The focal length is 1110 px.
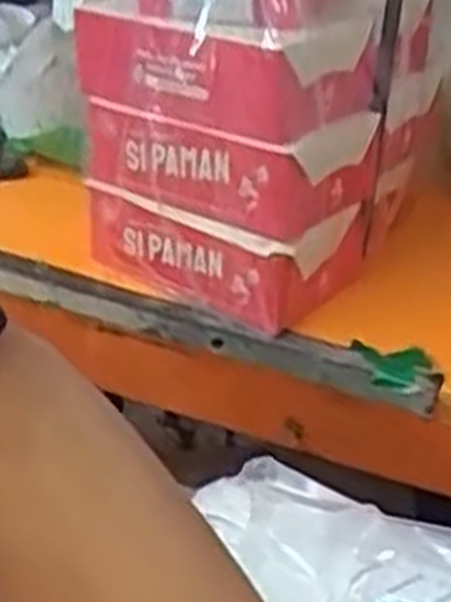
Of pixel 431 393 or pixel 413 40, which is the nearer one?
pixel 431 393

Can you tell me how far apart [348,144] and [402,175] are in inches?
5.89

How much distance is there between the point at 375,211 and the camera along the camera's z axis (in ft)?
2.871

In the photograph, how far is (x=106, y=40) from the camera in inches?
31.19

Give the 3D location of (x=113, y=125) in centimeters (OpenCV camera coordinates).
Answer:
(-7.9, -12.1, 80.8)

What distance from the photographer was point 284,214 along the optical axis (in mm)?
748

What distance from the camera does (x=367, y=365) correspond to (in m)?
0.745

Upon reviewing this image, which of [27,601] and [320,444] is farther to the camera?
[320,444]

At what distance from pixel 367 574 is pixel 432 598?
0.104 ft

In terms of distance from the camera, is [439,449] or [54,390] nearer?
[54,390]

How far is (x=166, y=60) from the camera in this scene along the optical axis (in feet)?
2.480

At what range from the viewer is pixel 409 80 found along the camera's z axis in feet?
2.751

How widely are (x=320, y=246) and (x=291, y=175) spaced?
72 mm

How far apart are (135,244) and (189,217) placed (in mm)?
56

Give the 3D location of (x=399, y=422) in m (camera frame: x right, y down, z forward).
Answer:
(0.118, 0.082, 0.749)

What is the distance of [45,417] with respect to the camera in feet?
0.956

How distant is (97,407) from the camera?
0.303 m

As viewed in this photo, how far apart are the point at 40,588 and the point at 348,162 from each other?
0.564 meters

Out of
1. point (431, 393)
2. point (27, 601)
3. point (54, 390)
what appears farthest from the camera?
point (431, 393)

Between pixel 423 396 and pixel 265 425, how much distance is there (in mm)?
128

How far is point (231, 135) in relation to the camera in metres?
0.740

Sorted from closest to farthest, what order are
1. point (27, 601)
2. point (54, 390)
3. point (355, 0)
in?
1. point (27, 601)
2. point (54, 390)
3. point (355, 0)

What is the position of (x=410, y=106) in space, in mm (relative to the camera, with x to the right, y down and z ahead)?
(139, -144, 854)
